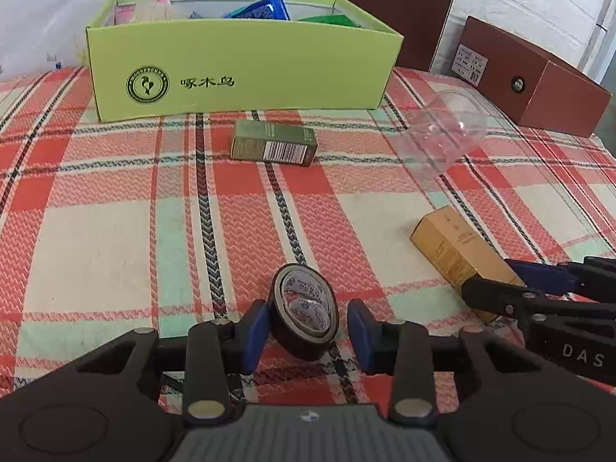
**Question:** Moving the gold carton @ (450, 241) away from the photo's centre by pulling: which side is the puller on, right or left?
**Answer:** right

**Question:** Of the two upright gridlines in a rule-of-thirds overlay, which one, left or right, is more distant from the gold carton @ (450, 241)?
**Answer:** left

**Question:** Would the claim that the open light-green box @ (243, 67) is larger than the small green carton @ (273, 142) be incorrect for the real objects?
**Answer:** no

